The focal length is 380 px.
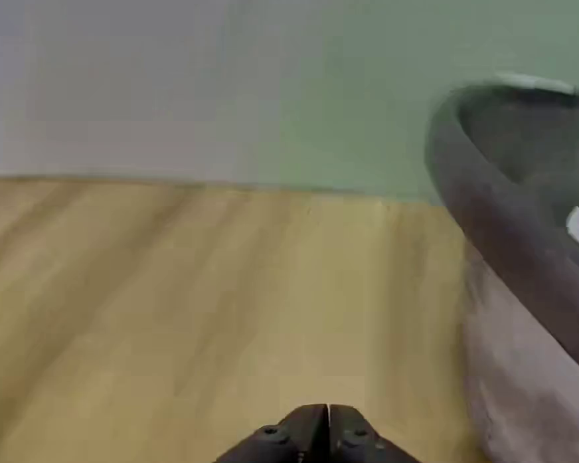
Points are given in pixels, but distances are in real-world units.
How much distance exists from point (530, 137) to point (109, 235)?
38.5 centimetres

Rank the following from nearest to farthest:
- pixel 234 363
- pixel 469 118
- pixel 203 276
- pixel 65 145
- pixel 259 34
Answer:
pixel 469 118 → pixel 234 363 → pixel 203 276 → pixel 259 34 → pixel 65 145

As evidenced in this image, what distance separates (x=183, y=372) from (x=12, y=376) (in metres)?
0.135

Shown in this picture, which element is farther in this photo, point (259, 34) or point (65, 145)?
point (65, 145)

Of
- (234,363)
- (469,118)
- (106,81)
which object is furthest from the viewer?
(106,81)

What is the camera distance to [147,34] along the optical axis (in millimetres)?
373

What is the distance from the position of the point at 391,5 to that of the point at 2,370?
1.464 ft

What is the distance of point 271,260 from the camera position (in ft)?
1.049

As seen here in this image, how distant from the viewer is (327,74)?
356 millimetres

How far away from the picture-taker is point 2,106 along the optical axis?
467 mm

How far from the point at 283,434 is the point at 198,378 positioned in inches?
6.00

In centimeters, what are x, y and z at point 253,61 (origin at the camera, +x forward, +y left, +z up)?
(36.6, 3.9, 17.5)

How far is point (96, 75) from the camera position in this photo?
0.411 m

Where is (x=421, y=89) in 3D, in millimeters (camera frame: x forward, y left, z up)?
(340, -127, 141)

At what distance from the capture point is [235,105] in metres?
0.395

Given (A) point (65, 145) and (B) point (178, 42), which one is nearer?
(B) point (178, 42)

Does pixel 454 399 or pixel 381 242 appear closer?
pixel 454 399

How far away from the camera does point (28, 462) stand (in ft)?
0.529

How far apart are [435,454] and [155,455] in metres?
0.151

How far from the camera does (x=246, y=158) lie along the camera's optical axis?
1.393ft

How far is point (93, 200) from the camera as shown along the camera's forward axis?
0.434 meters

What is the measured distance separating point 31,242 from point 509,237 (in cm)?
44.2

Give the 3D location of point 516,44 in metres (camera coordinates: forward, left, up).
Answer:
(0.290, -0.213, 0.184)
